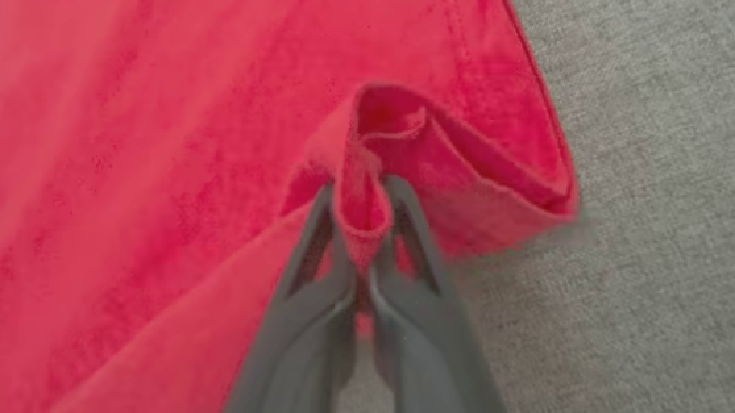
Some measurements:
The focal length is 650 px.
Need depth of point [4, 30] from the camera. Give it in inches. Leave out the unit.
9.9
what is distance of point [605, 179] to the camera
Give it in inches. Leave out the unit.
5.5
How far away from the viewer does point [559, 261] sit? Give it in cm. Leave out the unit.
14.0
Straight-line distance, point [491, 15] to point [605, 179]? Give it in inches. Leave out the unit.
2.1
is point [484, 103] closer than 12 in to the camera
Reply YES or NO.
YES
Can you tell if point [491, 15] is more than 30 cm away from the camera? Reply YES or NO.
NO
